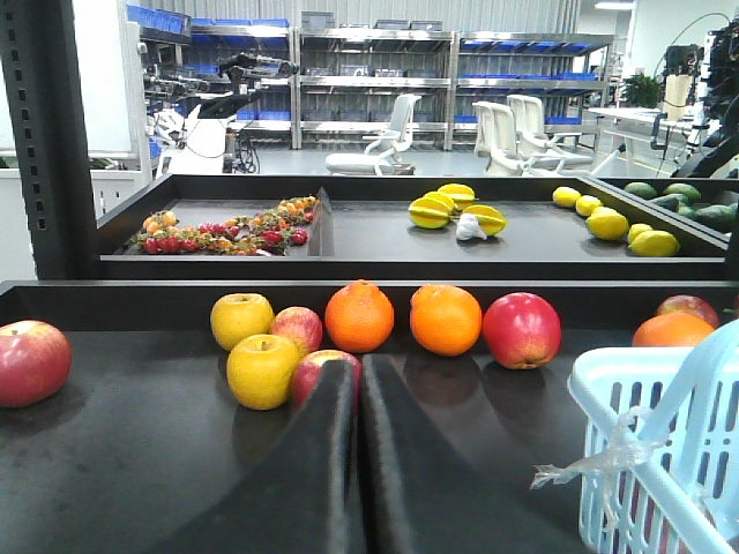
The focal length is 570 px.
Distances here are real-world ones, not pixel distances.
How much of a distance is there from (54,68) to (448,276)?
63.0cm

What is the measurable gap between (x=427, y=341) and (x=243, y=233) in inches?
24.14

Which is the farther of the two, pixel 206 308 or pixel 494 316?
pixel 206 308

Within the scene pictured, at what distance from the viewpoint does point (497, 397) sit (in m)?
0.658

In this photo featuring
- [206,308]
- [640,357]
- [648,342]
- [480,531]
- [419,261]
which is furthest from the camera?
[419,261]

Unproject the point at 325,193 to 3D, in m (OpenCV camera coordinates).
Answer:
(-0.075, -0.150, 1.445)

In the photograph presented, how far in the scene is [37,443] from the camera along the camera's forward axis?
21.92 inches

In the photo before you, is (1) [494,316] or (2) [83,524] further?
(1) [494,316]

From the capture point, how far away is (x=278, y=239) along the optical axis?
115.2cm

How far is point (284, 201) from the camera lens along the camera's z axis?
1435 millimetres

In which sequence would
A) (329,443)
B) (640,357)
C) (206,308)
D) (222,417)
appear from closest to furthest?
(329,443) < (640,357) < (222,417) < (206,308)

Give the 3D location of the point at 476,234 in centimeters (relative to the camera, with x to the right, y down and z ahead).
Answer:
(26.0, -3.8, 122.2)

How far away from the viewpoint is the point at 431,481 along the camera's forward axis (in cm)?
7.1

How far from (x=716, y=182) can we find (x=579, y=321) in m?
1.024

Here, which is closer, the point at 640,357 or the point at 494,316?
the point at 640,357

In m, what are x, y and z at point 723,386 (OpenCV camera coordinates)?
(0.291, 0.105, 0.455)

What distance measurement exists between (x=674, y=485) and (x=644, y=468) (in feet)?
0.072

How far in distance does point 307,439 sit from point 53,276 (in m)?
0.861

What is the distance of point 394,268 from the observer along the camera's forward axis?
90.3 cm

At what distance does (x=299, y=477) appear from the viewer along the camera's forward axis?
0.242 feet

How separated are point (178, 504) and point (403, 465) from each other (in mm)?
475

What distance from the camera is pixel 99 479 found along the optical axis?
0.511m

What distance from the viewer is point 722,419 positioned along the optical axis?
0.464 metres
